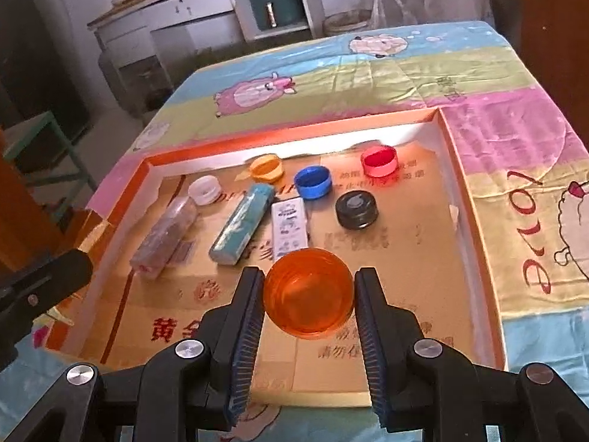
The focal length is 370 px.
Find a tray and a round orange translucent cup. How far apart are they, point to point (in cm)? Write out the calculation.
Tray: pixel (484, 251), depth ≈ 18.6 cm
Round orange translucent cup: pixel (309, 298), depth ≈ 11.6 cm
Offset in the image plane ≈ 9.6 cm
Depth offset = 18.6 - 11.6 = 7.0 cm
Total distance = √(offset in the image plane² + depth offset²) = √(9.6² + 7.0²) = 11.9 cm
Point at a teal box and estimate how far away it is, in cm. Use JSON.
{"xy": [241, 223], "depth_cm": 27.4}
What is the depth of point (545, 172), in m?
0.26
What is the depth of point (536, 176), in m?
0.26
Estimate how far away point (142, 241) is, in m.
0.28
